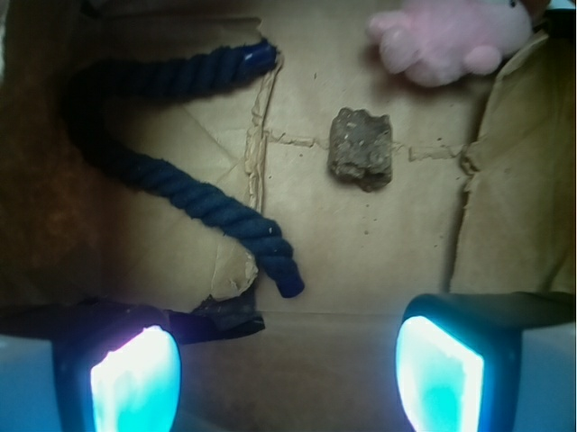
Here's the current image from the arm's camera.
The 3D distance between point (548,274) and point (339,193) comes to twelve centimetres.
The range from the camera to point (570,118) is fourteen centimetres.
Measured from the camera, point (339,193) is sixteen centimetres away.
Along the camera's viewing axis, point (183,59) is fourteen centimetres out.
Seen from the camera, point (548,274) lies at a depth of fifteen centimetres.
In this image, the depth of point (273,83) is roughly fifteen centimetres.
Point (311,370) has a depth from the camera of fifteen centimetres.
